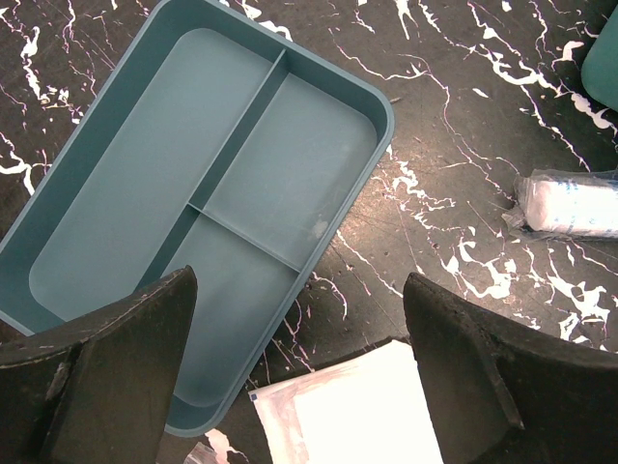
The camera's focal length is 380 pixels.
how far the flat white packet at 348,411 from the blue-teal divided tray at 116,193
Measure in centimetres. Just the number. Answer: 19.1
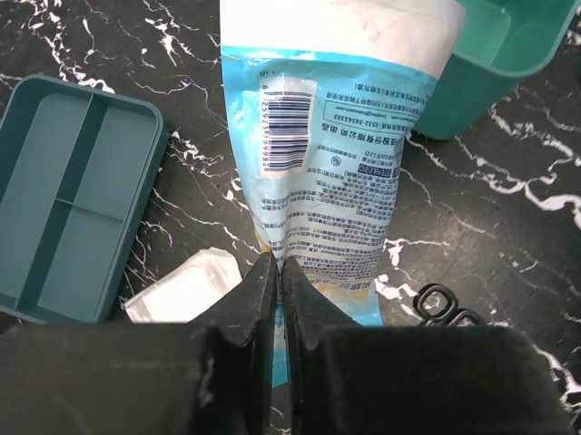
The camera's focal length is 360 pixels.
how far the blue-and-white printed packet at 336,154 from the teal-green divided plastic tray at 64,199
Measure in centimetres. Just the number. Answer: 30.1
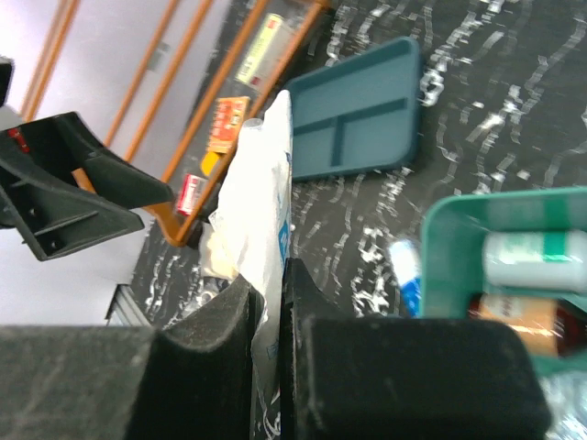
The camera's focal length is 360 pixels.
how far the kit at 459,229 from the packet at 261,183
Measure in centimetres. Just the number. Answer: 19.9
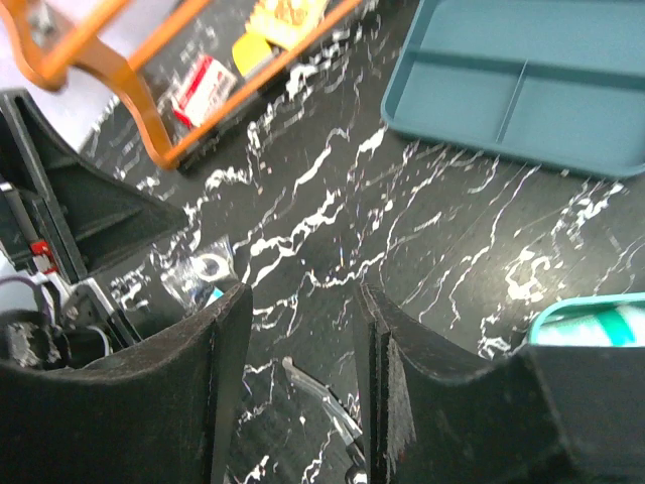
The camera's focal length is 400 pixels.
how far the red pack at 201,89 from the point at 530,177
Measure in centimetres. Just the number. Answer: 35.7
